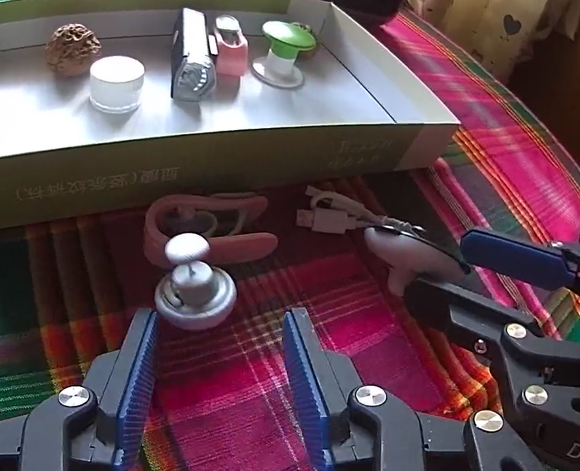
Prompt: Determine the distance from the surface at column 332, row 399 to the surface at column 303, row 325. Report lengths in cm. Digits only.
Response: 3.0

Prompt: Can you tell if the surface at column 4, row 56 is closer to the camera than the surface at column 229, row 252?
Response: no

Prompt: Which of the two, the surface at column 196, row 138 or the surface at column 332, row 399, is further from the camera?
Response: surface at column 196, row 138

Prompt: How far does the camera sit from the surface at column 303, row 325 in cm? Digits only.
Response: 11.0

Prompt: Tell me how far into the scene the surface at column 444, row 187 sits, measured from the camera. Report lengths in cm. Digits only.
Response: 23.1

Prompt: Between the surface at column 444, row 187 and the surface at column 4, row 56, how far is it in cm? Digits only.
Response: 27.7

